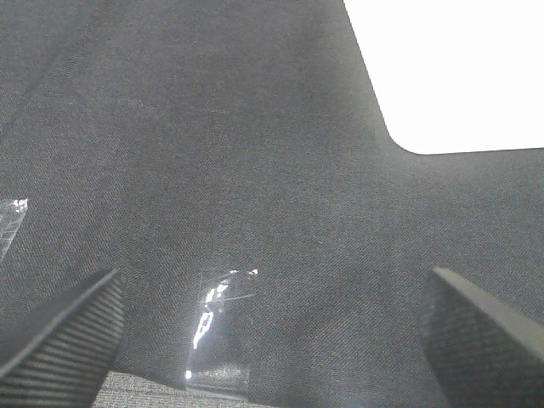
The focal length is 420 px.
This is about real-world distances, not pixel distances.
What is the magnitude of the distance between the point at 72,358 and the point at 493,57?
1.803 ft

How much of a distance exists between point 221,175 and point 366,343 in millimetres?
193

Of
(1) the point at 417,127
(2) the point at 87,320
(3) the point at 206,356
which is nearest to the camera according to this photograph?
(2) the point at 87,320

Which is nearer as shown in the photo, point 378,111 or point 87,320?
point 87,320

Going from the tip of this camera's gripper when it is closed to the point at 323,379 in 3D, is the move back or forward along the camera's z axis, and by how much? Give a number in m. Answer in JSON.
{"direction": "forward", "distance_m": 0.189}

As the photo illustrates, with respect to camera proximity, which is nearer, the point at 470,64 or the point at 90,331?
the point at 90,331

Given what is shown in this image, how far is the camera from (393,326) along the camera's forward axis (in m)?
0.331

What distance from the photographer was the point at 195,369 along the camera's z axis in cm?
30.9

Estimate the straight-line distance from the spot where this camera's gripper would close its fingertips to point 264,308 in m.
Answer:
0.223

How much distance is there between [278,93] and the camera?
46.3 centimetres

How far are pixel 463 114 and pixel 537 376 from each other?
0.429 meters

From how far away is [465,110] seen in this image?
46.0cm

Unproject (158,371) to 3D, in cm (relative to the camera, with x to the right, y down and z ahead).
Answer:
(-8.1, 13.1, 30.7)

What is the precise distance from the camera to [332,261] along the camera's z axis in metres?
0.358

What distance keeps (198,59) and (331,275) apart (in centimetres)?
29.1

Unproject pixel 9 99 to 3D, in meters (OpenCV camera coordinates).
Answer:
(-0.269, -0.092, 0.441)

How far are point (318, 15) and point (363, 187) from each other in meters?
0.260

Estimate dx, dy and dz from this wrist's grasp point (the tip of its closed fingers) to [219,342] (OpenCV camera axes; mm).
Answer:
(-39, 84, 199)

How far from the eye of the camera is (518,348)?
7.9 cm

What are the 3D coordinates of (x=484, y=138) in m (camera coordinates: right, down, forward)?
(0.217, -0.052, 0.439)

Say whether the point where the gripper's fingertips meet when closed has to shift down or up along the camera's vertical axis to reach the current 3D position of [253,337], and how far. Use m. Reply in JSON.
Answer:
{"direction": "down", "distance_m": 0.081}

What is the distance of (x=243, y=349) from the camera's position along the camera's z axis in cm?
31.7

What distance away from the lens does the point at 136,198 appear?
0.383 metres

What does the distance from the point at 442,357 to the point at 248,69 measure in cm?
41.9

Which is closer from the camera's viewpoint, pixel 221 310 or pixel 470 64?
pixel 221 310

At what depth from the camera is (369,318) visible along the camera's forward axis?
334mm

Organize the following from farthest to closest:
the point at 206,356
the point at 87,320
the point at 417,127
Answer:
the point at 417,127, the point at 206,356, the point at 87,320
